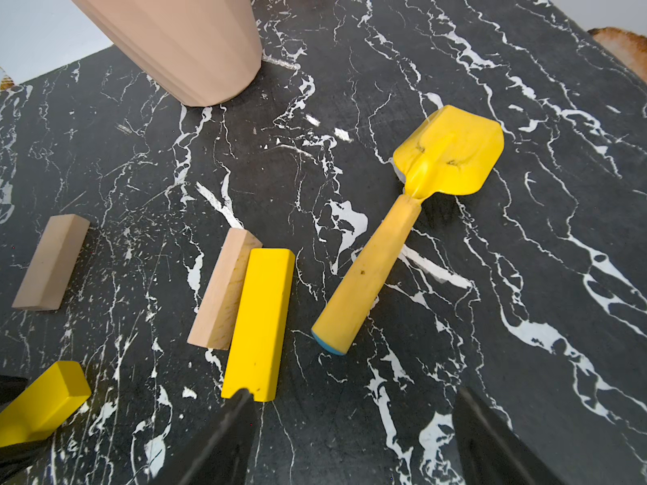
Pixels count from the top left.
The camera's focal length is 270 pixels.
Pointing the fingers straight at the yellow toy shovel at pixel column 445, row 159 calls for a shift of 0.059m right and 0.055m up.
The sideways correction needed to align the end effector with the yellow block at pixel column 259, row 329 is 0.063m left.
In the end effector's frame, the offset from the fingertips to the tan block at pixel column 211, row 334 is 0.091m left, 0.034m down and 0.066m forward.
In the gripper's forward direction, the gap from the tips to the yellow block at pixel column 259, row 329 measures 0.071m.
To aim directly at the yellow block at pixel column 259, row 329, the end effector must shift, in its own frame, down.
